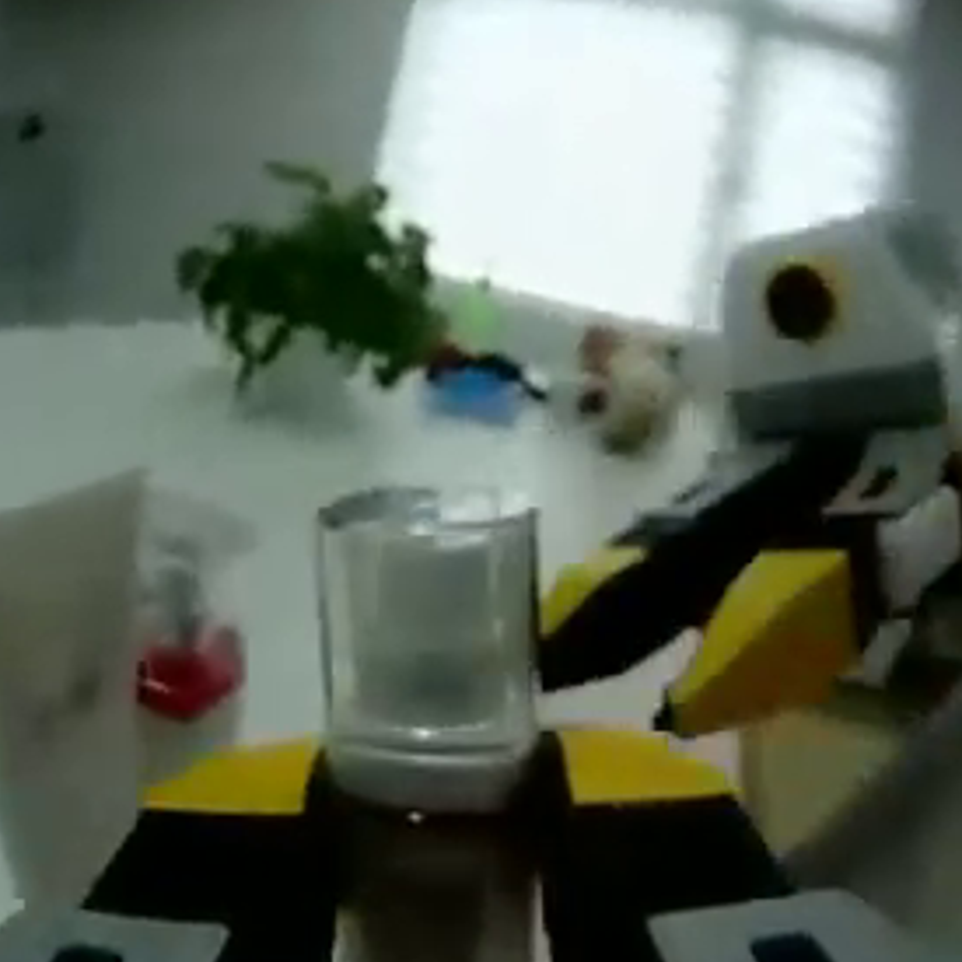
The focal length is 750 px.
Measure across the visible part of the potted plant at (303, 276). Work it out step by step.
Actual size ≈ 35.5 cm
Endpoints: (180, 279), (428, 274)
Size in the image = √((428 − 180)² + (279 − 274)²) = 248 px
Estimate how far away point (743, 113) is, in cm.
212.4
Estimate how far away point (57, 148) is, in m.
2.885
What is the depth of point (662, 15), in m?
2.162
